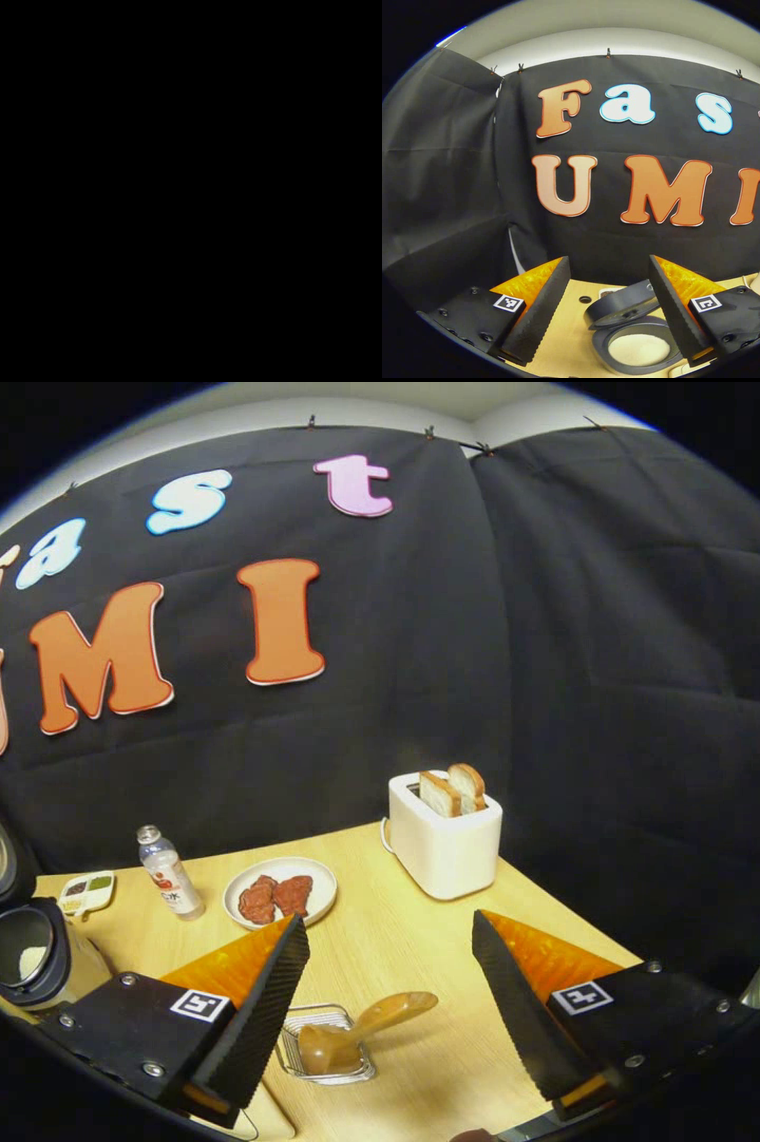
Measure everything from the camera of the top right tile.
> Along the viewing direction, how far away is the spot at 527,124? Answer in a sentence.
From the viewpoint of this photo, the spot at 527,124 is 0.781 m away.
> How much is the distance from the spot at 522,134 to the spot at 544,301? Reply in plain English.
Straight-line distance, the spot at 522,134 to the spot at 544,301: 0.880 m.
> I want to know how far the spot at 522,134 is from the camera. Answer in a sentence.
The distance between the lens and the spot at 522,134 is 0.825 m.
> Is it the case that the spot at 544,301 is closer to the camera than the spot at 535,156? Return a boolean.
true
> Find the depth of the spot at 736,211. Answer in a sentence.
The distance from the camera to the spot at 736,211 is 0.446 m.
